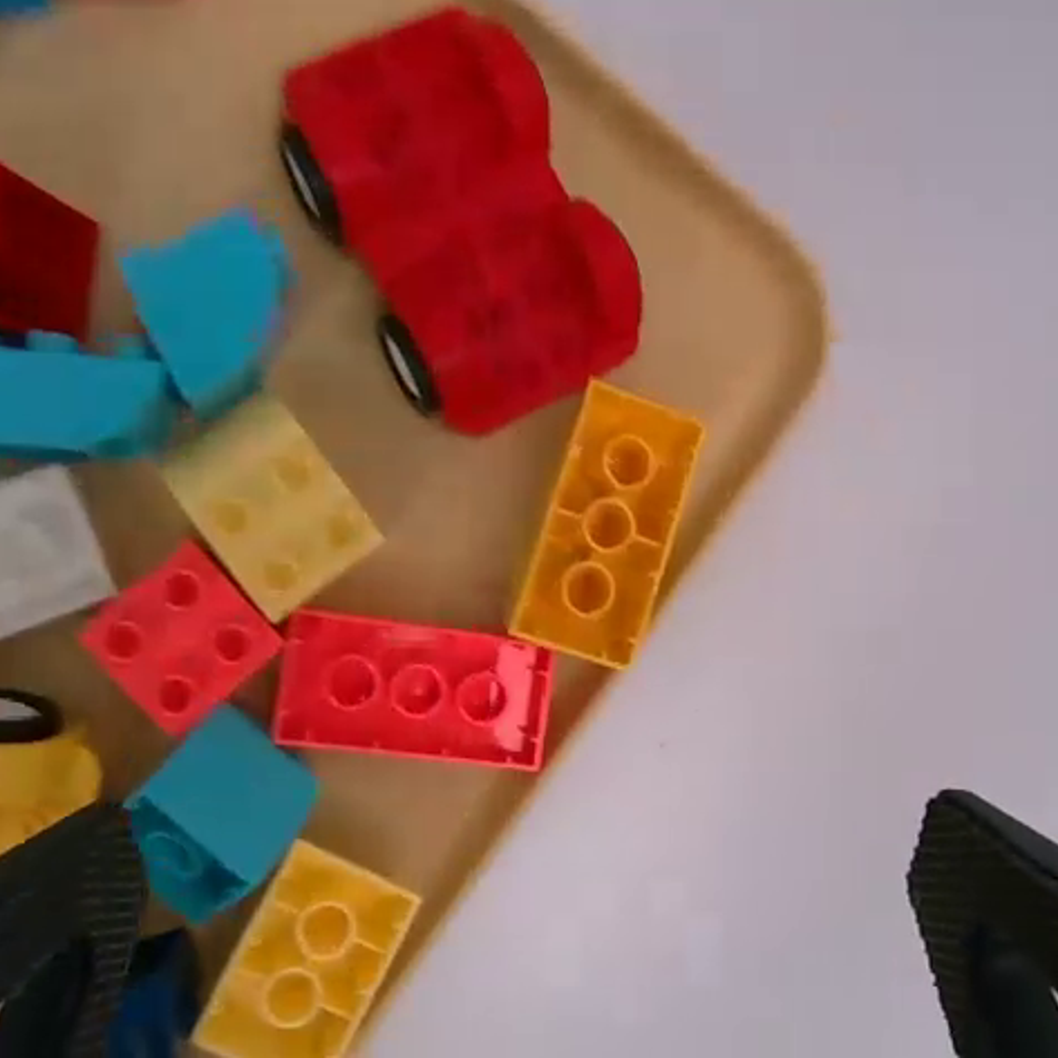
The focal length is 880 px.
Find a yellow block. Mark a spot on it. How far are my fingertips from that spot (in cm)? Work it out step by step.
Where the fingertips would meet: at (531, 846), depth ≈ 9.5 cm
Yellow block: at (609, 526), depth ≈ 21.4 cm
Ahead = object depth − fingertip depth = 21.4 − 9.5 = 11.9 cm
Right of the fingertips ≈ 2.0 cm
Down from the fingertips ≈ -3.5 cm
Distance = √(ahead² + right² + down²) = √(11.9² + 2.0² + (-3.5)²) = 12.6 cm
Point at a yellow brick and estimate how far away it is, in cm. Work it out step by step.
Pixel: (251, 482)
Edges: (212, 429), (328, 583)
Size in pixels = √((328 − 212)² + (583 − 429)²) = 193 px
Actual size ≈ 4.4 cm
Depth = focal length × actual size / size in pixels = 880 × 4.4 / 193 = 20.1 cm
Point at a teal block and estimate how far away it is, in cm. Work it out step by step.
Pixel: (218, 817)
Edges: (163, 766), (272, 869)
Size in pixels = √((272 − 163)² + (869 − 766)²) = 150 px
Actual size ≈ 3.2 cm
Depth = focal length × actual size / size in pixels = 880 × 3.2 / 150 = 18.8 cm
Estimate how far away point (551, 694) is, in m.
0.23
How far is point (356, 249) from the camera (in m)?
0.21
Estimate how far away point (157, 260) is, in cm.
18.3
